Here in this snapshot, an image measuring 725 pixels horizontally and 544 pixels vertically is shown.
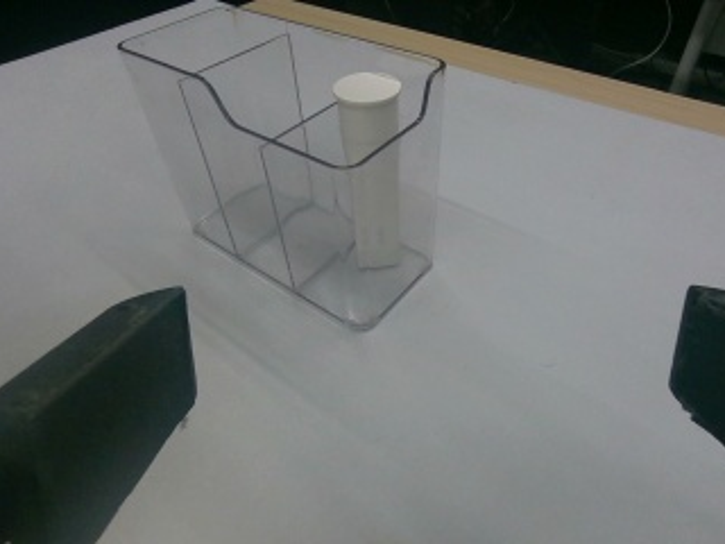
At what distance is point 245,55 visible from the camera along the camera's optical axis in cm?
21.3

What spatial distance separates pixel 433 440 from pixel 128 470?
0.131m

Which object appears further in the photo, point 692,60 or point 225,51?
point 692,60

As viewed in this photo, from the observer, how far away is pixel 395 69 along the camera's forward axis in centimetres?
19.0

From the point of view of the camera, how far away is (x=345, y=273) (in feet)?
0.634

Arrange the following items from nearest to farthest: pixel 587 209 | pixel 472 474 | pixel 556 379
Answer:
1. pixel 472 474
2. pixel 556 379
3. pixel 587 209

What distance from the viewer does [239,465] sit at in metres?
0.180

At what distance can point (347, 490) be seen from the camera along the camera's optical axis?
0.171m

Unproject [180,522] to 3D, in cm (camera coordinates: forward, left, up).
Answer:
(16.8, 6.1, -8.4)

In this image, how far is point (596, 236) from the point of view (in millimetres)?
251

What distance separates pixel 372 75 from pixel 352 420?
0.136 meters

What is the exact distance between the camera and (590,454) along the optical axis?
173 mm

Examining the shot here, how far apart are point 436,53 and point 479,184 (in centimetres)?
25.4

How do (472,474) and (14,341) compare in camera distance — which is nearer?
(472,474)

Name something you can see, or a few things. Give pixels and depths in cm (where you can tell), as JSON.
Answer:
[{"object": "cylinder", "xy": [372, 171], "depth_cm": 16.5}, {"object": "organizer", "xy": [234, 112]}]

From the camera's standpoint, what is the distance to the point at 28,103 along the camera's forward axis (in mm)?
406

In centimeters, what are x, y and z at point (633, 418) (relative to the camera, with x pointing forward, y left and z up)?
(18.0, -10.2, -5.5)

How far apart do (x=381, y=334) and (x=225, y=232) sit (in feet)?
0.302
